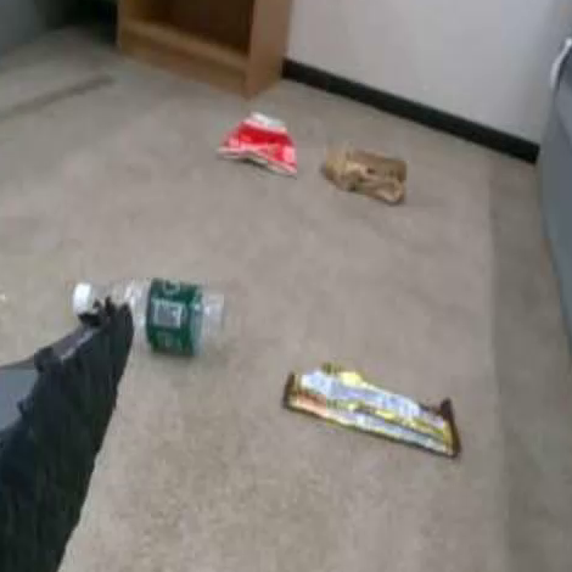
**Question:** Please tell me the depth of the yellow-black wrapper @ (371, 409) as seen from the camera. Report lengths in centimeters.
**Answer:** I'd say 71.5 centimeters.

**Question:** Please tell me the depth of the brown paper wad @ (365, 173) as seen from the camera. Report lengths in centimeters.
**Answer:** I'd say 126.0 centimeters.

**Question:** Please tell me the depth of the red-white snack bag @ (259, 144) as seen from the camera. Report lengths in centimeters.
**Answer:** I'd say 127.0 centimeters.

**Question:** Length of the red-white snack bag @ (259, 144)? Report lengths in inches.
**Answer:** close to 5.5 inches

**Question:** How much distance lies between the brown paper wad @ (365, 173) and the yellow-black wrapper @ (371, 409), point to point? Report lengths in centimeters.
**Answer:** Somewhere around 63.3 centimeters.

